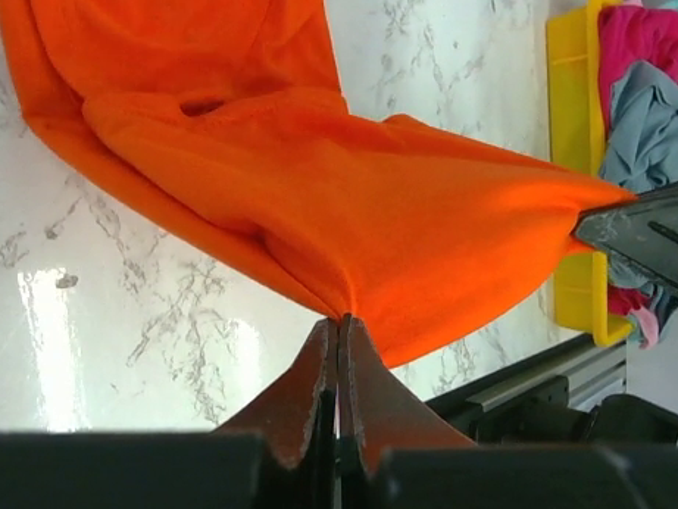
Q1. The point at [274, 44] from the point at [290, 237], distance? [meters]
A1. Close to 0.211 meters.

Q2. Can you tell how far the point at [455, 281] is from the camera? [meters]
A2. The depth is 0.206 meters.

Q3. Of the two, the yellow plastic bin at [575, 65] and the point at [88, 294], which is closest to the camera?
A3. I'd say the point at [88, 294].

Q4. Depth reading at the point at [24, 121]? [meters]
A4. The point at [24, 121] sits about 0.271 meters away.

